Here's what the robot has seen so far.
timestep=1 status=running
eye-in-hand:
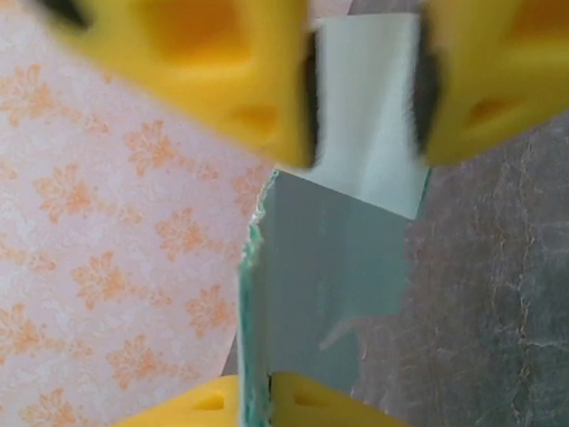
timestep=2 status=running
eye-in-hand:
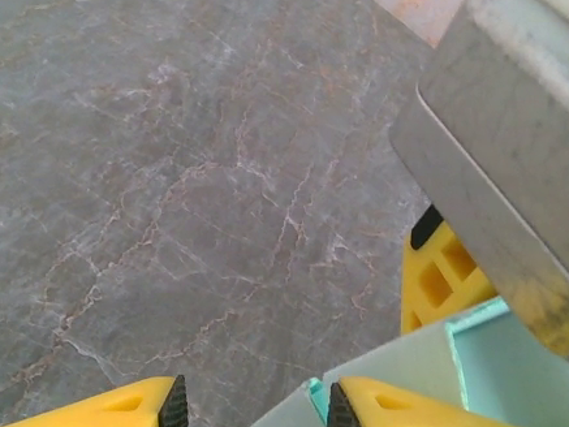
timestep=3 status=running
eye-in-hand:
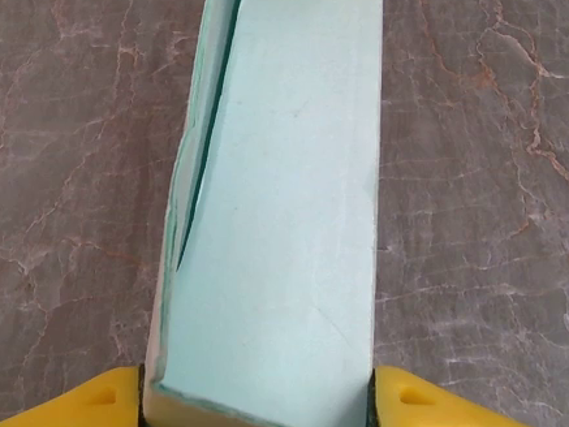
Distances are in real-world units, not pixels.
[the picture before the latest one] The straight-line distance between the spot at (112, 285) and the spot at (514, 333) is 15.5 centimeters.
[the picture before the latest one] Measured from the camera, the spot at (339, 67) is 43.9 centimeters away.
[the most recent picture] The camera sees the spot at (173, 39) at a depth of 28.9 centimeters.
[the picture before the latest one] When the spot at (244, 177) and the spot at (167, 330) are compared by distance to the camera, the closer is the spot at (167, 330).
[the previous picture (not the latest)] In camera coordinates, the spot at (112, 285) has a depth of 21.6 centimeters.
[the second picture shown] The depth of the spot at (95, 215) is 23.4 centimeters.
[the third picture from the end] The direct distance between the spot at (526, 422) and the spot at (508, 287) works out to 7.7 centimeters.
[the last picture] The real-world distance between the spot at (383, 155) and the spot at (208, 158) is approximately 13.8 centimeters.
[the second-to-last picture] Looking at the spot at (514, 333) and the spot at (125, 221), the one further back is the spot at (125, 221).
